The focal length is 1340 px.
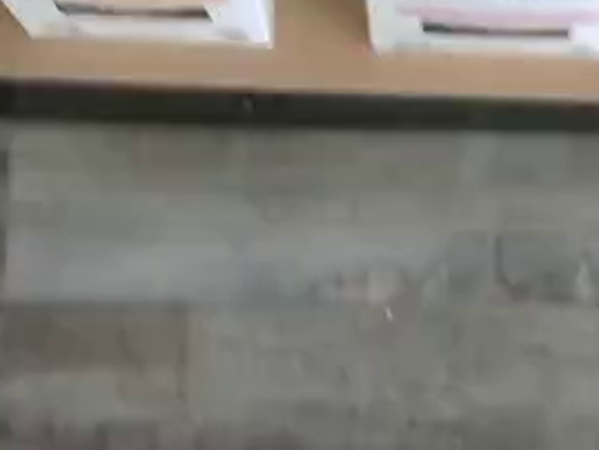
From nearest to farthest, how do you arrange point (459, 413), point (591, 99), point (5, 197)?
1. point (591, 99)
2. point (459, 413)
3. point (5, 197)

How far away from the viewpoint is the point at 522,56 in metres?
0.664

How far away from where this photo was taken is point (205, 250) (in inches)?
28.92

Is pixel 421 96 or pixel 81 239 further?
pixel 81 239

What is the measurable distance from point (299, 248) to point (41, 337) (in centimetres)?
14.5

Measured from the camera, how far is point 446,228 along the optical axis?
72.6cm

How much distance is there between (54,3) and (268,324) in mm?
197

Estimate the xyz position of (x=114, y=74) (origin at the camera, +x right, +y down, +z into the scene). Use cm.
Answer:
(-9.1, -7.4, 68.8)

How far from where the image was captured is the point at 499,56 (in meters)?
0.666

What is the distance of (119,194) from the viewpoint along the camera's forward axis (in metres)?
0.745

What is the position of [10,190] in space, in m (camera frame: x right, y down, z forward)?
(-0.155, -0.018, 0.751)

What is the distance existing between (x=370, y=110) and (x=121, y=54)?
129mm

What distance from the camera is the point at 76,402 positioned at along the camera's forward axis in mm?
723

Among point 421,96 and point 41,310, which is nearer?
point 421,96

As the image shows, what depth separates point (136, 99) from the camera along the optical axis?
2.341ft

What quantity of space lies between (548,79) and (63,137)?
0.267 m

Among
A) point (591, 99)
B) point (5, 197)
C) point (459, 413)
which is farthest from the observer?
point (5, 197)

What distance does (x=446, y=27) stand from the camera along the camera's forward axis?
63.1 centimetres

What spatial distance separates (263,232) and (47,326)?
0.125m

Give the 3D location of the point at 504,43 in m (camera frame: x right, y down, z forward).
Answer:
(0.098, -0.087, 0.646)

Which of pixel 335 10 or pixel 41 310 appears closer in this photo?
pixel 335 10

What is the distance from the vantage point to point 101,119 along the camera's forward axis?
751 millimetres

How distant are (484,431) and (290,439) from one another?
0.338 ft
